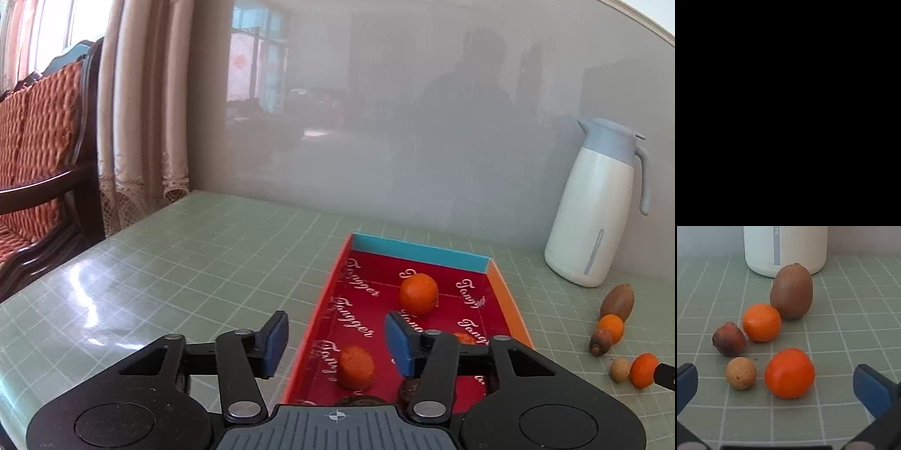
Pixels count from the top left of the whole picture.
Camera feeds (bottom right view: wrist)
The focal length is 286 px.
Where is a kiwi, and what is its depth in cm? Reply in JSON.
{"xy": [791, 291], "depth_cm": 29.4}
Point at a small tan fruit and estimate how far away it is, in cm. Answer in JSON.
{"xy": [741, 374], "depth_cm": 21.8}
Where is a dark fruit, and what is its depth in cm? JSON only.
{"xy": [728, 339], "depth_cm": 25.1}
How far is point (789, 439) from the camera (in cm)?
18.2
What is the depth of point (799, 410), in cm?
20.7
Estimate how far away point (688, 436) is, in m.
0.060
